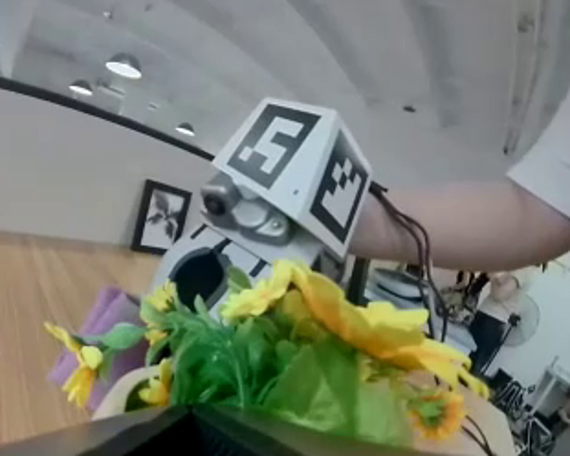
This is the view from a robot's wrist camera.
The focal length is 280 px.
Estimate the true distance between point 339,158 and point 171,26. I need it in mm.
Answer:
My estimate is 5129 mm.
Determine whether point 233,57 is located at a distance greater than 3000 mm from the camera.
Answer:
yes
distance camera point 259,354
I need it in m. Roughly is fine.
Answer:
0.11 m.
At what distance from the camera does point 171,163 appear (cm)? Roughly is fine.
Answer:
Maybe 55 cm.
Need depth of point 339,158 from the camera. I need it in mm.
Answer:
Close to 167 mm.
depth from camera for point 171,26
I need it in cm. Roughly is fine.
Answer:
The camera is 378 cm from point 171,26.
